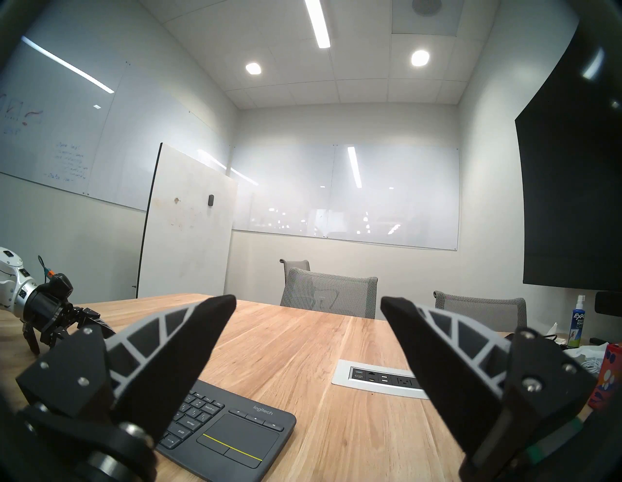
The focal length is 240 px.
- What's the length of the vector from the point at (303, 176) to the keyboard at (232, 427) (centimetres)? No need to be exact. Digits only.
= 304
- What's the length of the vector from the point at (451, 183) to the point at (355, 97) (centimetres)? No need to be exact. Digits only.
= 164
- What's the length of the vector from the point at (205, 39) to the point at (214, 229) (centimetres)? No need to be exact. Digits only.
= 216
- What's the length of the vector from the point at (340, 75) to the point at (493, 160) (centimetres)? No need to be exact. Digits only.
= 194
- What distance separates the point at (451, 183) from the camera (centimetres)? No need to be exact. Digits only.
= 259
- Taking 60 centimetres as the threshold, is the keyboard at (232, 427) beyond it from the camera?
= No
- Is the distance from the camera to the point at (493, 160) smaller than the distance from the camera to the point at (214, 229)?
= Yes
